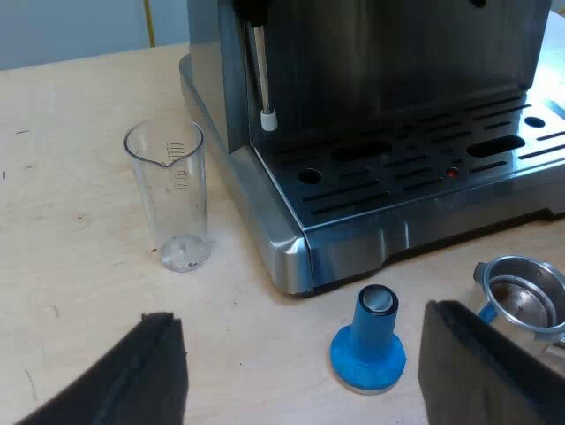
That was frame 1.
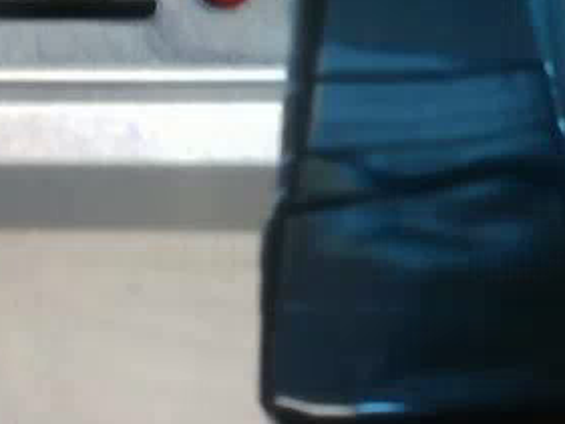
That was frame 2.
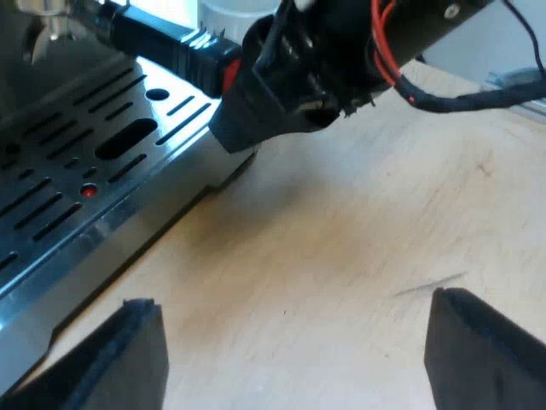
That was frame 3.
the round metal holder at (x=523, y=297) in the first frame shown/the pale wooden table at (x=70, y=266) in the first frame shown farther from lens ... The pale wooden table.
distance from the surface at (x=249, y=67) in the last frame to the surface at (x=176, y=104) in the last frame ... 19.1cm.
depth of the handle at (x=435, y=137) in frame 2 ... 9.0cm.
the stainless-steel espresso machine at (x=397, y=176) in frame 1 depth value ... 43.0cm.
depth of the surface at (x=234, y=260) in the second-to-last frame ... 26.9cm.
